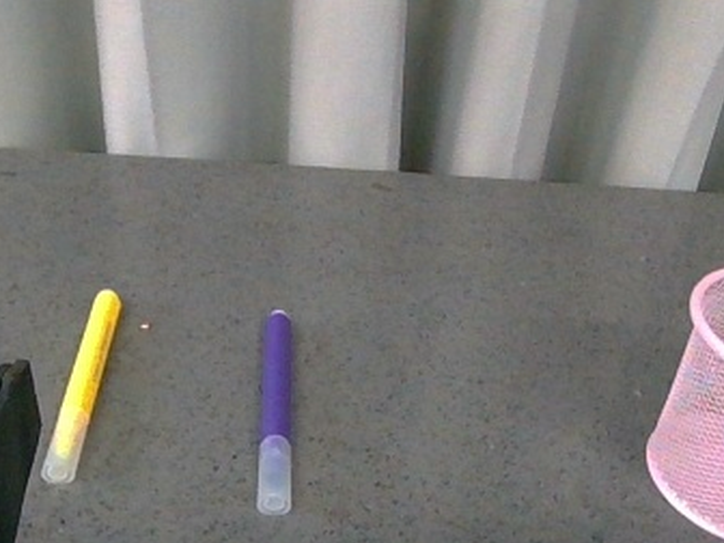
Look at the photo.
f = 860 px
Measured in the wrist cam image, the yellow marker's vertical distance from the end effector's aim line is 0.232 m down.
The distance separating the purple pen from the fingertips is 0.354 m.
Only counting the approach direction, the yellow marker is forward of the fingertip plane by 0.222 m.
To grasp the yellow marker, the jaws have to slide left.
